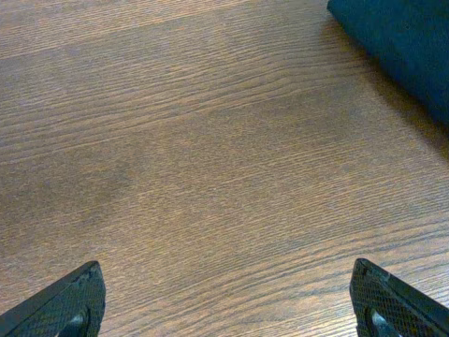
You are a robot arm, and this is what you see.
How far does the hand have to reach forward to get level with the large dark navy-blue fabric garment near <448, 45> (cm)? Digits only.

18

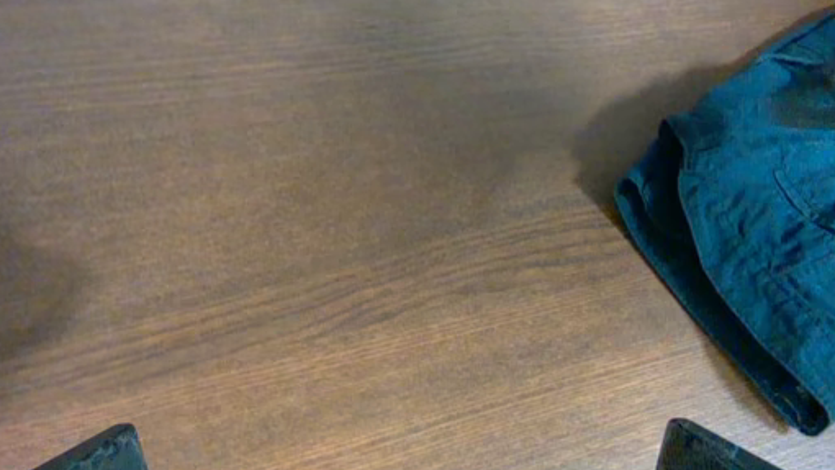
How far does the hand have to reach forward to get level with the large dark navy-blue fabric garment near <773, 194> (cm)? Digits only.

27

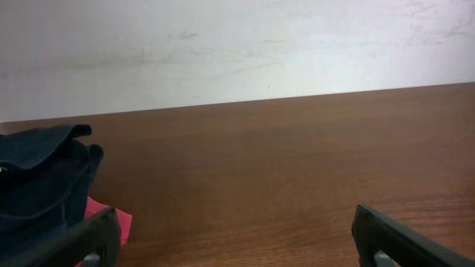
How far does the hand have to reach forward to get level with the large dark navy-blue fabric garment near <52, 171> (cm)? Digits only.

12

